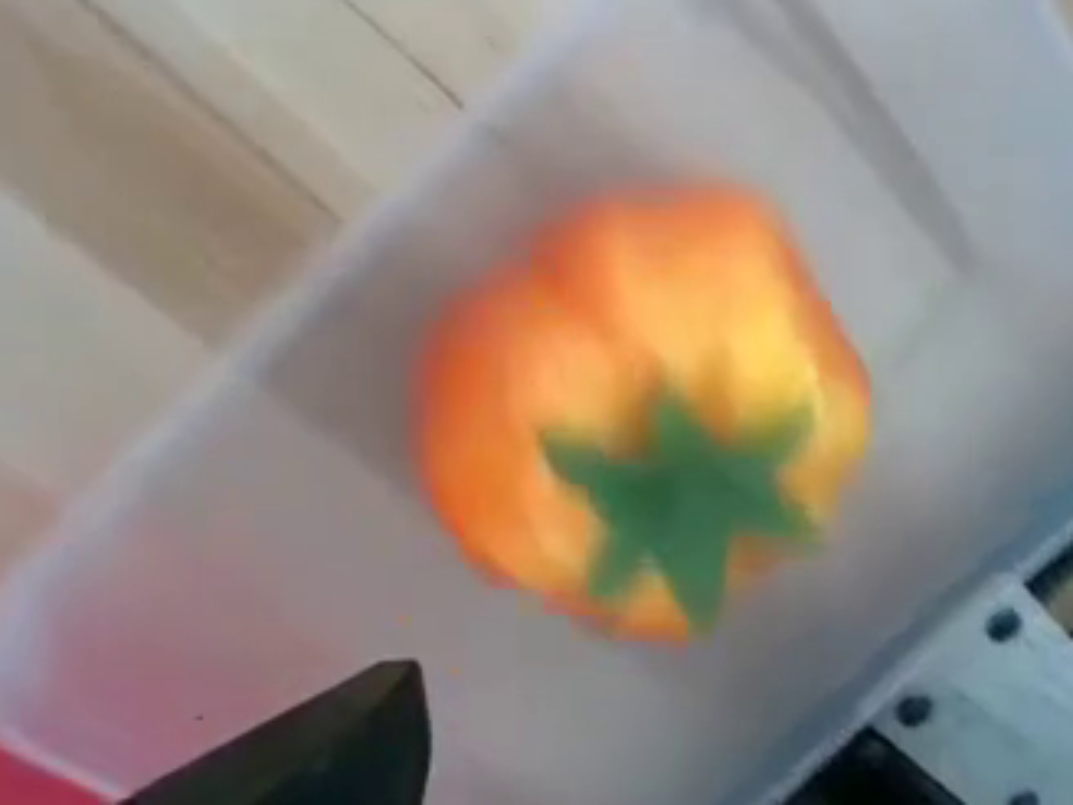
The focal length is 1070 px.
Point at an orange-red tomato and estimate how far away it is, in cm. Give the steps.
Location: (642, 377)
Edge pixels: (468, 554), (810, 280)
Size in the image = √((810 - 468)² + (554 - 280)²) = 438 px
True size ≈ 7.2 cm
Depth = focal length × true size / size in the image = 1070 × 7.2 / 438 = 17.6 cm
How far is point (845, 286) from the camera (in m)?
0.235
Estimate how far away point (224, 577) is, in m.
0.221
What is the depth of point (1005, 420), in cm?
26.4
